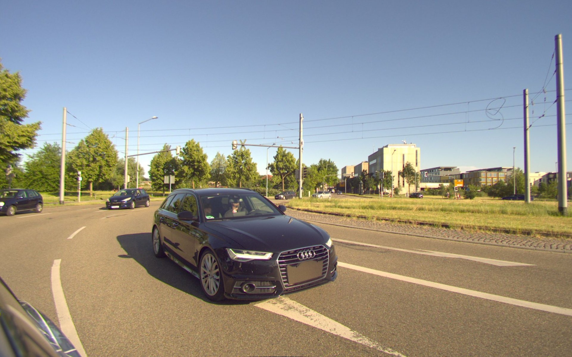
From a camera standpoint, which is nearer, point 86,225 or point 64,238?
point 64,238

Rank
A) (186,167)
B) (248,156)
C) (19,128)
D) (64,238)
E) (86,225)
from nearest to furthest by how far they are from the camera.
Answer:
(64,238)
(86,225)
(19,128)
(186,167)
(248,156)

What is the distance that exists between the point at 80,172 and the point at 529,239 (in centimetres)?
4135

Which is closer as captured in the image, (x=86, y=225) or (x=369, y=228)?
(x=369, y=228)

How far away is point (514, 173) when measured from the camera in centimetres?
6436

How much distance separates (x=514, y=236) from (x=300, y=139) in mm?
22464

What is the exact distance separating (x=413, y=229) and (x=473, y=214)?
276 inches

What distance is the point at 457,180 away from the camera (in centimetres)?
6734

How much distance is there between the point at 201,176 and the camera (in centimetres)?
5023

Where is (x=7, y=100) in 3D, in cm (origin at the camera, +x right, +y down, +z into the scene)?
(-1912, -524, 2069)

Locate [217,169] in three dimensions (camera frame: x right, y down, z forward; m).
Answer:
(-13.46, -1.66, 62.95)

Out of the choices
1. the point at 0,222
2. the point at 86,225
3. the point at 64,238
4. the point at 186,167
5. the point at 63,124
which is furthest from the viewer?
the point at 186,167

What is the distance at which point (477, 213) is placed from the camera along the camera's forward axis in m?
14.9

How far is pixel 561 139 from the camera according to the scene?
14.1 metres

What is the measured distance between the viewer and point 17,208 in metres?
16.6

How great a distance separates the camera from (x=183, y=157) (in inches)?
1841

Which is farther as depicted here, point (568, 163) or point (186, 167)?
point (186, 167)

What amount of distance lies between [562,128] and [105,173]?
4757cm

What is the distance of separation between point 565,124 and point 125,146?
1503 inches

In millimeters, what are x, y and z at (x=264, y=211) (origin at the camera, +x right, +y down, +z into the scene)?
(-319, 637, 5766)

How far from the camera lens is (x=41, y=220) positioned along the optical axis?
14148 millimetres

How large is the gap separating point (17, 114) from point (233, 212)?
24.4m

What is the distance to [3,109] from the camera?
66.8 ft
